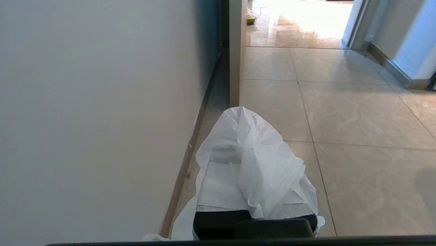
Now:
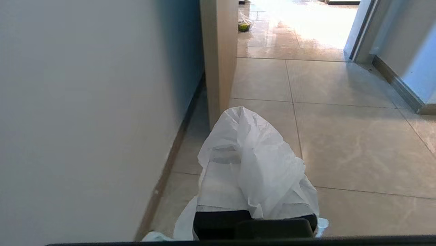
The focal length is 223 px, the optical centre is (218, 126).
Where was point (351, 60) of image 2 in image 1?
[348, 48]
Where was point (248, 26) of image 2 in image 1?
[253, 20]
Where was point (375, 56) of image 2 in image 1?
[370, 43]
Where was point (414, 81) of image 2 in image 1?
[403, 61]
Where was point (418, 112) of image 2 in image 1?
[407, 87]
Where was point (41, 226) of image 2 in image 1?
[141, 129]
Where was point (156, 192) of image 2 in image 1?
[190, 146]
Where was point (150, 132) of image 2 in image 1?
[187, 93]
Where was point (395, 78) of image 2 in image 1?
[387, 60]
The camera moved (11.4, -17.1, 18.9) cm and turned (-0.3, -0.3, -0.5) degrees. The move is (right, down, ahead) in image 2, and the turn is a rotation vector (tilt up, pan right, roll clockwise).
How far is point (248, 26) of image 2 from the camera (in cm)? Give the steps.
Match in image 1: (253, 20)
Lens distortion: small
With the camera's turn undone = (253, 20) rotated by (0.3, 0.3, 0.5) degrees = (255, 19)
Shift in x = 255 - 248 = 7 px, too small to triangulate
Estimated depth ≈ 234.5 cm
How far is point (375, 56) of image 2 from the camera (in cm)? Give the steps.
Match in image 1: (370, 43)
Lens distortion: small
With the camera's turn undone = (370, 43) rotated by (0.3, 0.3, 0.5) degrees = (373, 43)
Shift in y = 43 - 56 = -13 px
Pixels from centre = 43 - 126 = -83 px
Depth = (focal length · move down - pixels from centre · move ahead) / shift = (223 · (-17.1) - (-83) · 18.9) / (-13) = (-3813.3 - (-1568.7)) / (-13) = -2244.6 / (-13) = 172.7 cm
